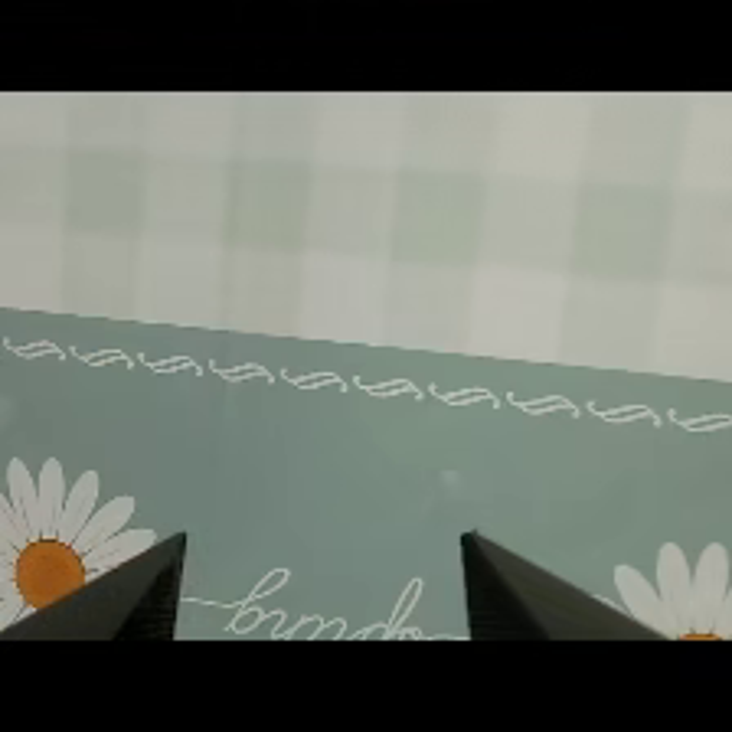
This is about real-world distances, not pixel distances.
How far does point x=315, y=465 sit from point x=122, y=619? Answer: 0.216m.
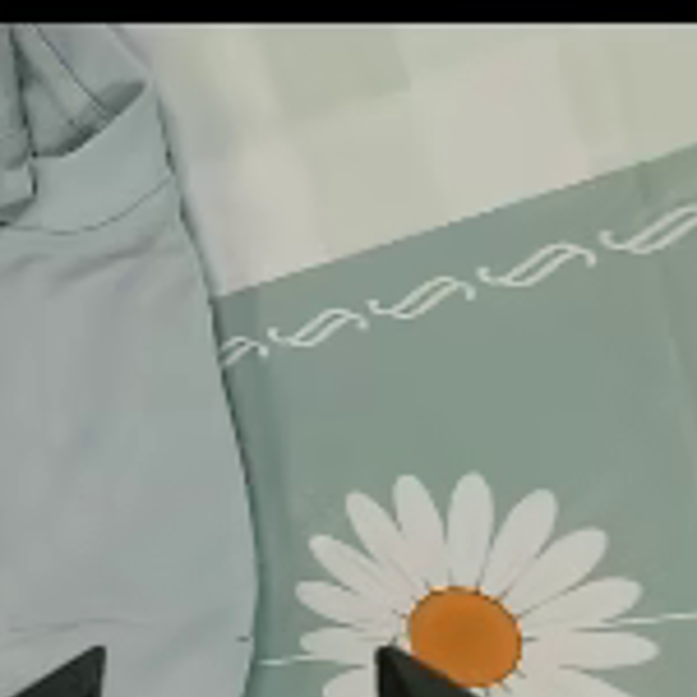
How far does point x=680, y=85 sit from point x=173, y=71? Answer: 0.147m.
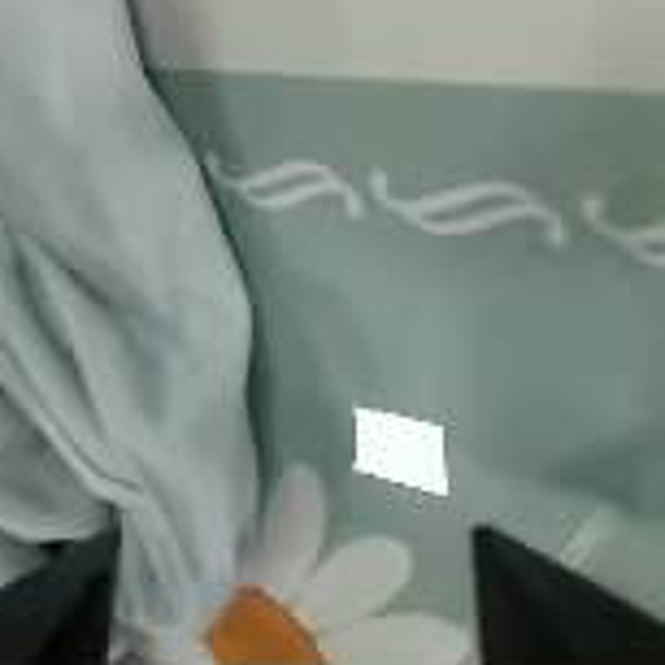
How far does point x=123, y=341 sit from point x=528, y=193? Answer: 0.101m.
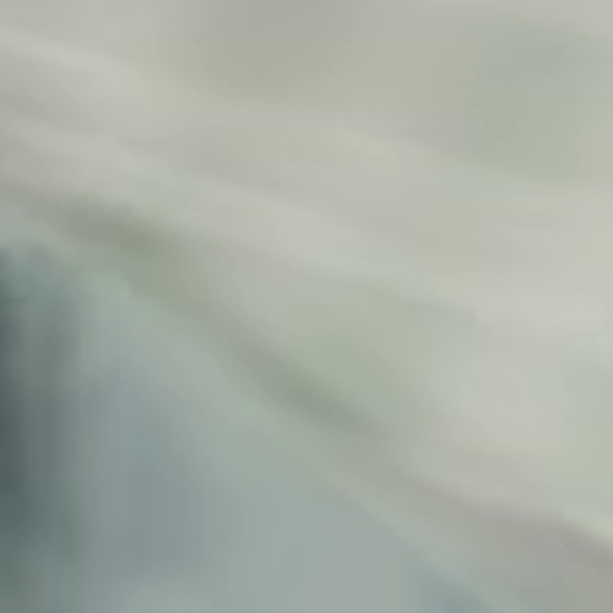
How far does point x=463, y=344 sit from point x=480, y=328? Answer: 0.006m.
